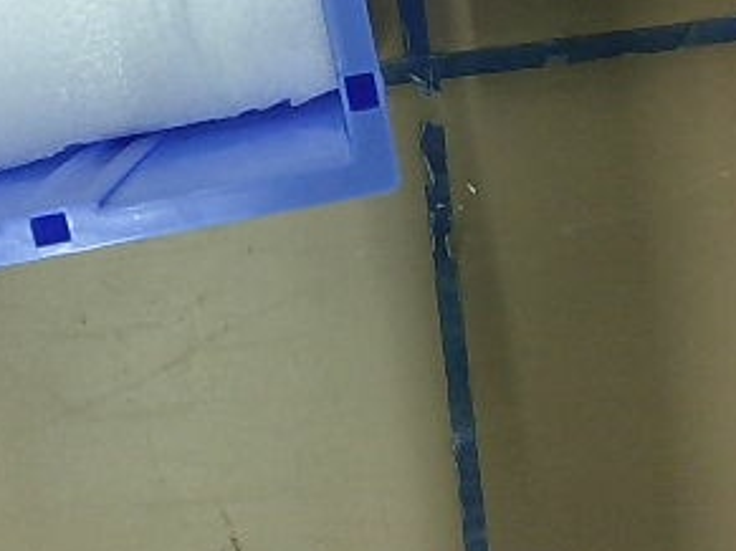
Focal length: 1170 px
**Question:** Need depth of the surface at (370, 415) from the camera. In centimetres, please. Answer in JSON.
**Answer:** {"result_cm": 49.7}

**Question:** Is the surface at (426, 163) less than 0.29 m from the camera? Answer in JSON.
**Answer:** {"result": false}

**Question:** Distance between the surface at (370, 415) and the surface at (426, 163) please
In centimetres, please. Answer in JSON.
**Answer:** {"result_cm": 11.0}

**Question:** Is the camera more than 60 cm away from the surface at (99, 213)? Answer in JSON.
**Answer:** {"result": false}

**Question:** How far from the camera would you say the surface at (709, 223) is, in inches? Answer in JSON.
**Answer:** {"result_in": 18.9}

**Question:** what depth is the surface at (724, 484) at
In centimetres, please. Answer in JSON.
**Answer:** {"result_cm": 50.9}

